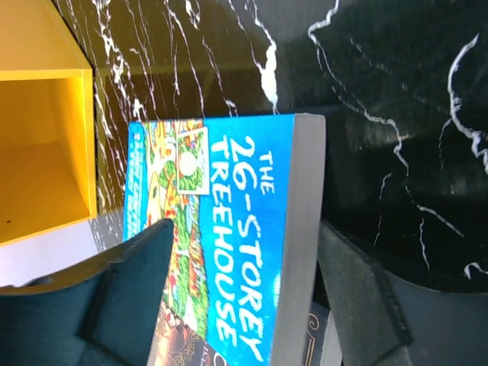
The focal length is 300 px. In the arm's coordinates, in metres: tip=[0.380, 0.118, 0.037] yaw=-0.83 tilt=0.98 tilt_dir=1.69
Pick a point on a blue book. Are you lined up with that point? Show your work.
Blue book: pixel (238, 181)
Where the gripper would land if it went straight down: (243, 225)
Offset right in the picture ≈ -0.002 m
Offset up in the picture ≈ 0.023 m
Picture right, in the arm's axes = (cos(yaw), sin(yaw)) = (cos(-0.83), sin(-0.83)) = (0.675, -0.738)
Picture up, in the arm's axes = (-sin(yaw), cos(yaw)) = (0.738, 0.675)
Move = offset right · picture right + offset up · picture up = -0.002 · (0.675, -0.738) + 0.023 · (0.738, 0.675) = (0.016, 0.017) m
Target = tip + move = (0.380, 0.118) + (0.016, 0.017) = (0.396, 0.135) m
Length of the move = √(0.016² + 0.017²) = 0.023 m
Lined up (within 0.02 m)? 0.023 ≥ 0.02, so no
